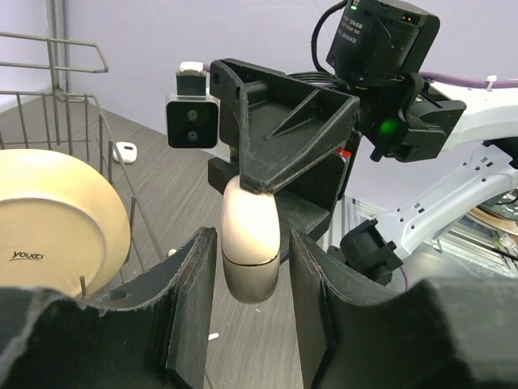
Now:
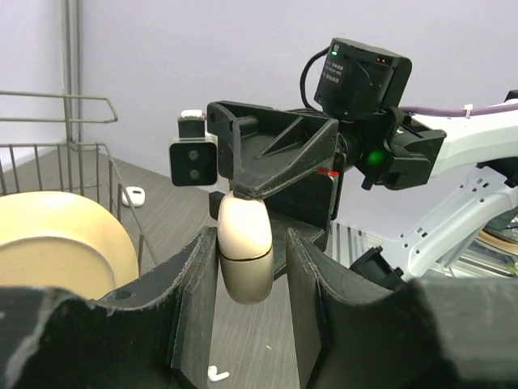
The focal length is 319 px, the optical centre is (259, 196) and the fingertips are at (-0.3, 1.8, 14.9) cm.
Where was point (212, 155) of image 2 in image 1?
[213, 116]
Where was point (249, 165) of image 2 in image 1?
[258, 149]
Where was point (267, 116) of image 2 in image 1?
[278, 83]
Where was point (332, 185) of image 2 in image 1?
[343, 167]
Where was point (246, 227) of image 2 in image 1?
[254, 228]
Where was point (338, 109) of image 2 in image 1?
[353, 73]
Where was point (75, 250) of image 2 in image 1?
[64, 212]
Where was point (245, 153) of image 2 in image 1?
[253, 130]
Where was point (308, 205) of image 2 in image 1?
[315, 183]
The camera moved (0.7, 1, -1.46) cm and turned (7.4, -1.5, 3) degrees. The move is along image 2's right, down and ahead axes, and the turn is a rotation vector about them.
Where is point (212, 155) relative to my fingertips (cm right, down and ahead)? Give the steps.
In image 1: (213, 116)
Lens distortion: small
With the camera's turn undone = (213, 116) rotated by (-7.4, 1.5, -3) degrees = (220, 161)
Disparity in x = 220 - 212 = 8 px, too small to triangulate
Depth ~ 28.1 cm
Right of the camera = (x - centre x) * depth / focal length = (212 - 259) * 28.1 / 319 = -4.1 cm
Down from the camera = (y - centre y) * depth / focal length = (155 - 196) * 28.1 / 319 = -3.6 cm
Offset = (right, down, depth) - fingertips = (-4.1, -3.6, 28.1) - (-0.3, 1.8, 14.9) = (-3.8, -5.4, 13.2) cm
Would closing now pinch that exact spot? no
